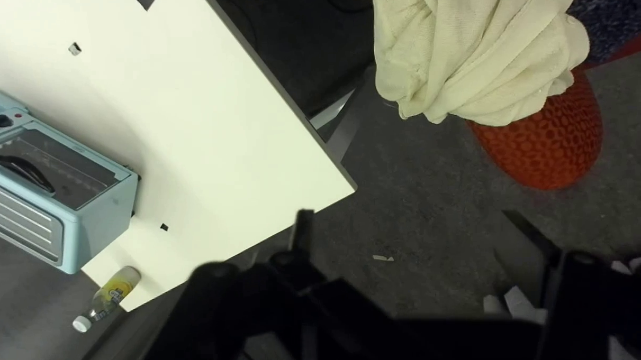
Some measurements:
### How much farther away does the floor at <433, 192> sit than the shirt at <476, 49> (metres)? Roughly is fine.
1.2 m

### What distance is the oven at <63, 182> from the camera at (metres)? Roughly is fine.
0.8 m

### Compare the depth of the surface at <30, 338> and the table at <206, 119>; which is closer to the camera?
the table at <206, 119>

### What is the direct line distance between the shirt at <476, 49> and the oven at <63, 182> (metres)? Roughly is fine.
0.8 m

### Estimate the camera's range to the surface at <439, 205>. Answer in metres. Roughly is fine.
1.6 m

### What's the depth to the surface at <612, 218> (metres)? Roughly is fine.
1.4 m

